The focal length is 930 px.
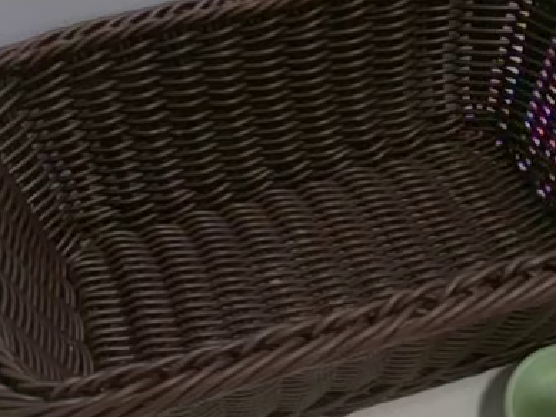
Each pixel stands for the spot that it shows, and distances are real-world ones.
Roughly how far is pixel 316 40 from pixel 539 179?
12.6 centimetres

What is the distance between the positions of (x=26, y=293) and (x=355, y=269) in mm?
149

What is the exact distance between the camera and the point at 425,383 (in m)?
0.379

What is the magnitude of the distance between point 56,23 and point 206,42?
0.066 m

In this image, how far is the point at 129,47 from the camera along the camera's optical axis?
41.4 cm

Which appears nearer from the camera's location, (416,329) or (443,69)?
(416,329)

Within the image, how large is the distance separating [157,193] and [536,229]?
182mm

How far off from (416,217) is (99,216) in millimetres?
154

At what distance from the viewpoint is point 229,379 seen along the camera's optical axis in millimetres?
283

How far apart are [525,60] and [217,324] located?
195mm

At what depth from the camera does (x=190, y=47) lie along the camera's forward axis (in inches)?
16.57

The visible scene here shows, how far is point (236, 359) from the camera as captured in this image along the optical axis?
0.286m

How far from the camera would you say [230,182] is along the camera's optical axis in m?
0.462

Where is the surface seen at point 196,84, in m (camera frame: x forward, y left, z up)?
(0.433, 0.038, 0.056)

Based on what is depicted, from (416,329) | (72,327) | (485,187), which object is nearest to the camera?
(416,329)

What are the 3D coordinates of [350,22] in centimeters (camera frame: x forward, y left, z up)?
(44.0, -3.3, 8.5)

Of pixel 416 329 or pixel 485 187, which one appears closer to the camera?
pixel 416 329

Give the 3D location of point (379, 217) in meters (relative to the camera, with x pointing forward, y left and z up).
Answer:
(0.452, -0.049, -0.005)

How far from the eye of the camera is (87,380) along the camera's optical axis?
0.282m

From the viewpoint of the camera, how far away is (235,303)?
0.417m

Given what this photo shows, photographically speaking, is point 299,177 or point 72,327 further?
point 299,177

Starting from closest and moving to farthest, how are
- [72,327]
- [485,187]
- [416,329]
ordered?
1. [416,329]
2. [72,327]
3. [485,187]

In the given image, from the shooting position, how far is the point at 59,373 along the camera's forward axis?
0.353 meters
